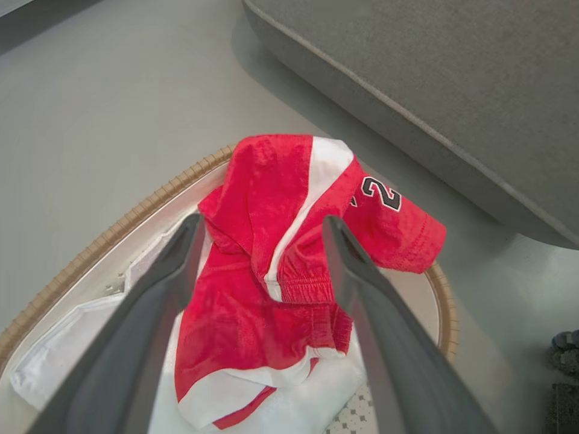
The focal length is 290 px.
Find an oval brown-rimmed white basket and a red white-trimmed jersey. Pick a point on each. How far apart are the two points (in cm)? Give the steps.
Oval brown-rimmed white basket: pixel (111, 234), depth ≈ 20.2 cm
Red white-trimmed jersey: pixel (256, 181), depth ≈ 24.4 cm
Gap in the image plane ≈ 10.8 cm
Depth gap = 24.4 − 20.2 = 4.2 cm
Straight-line distance = √(gap in the image plane² + depth gap²) = √(10.8² + 4.2²) = 11.6 cm
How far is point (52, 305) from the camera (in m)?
0.189
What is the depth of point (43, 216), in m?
0.346
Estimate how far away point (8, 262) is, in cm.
32.3
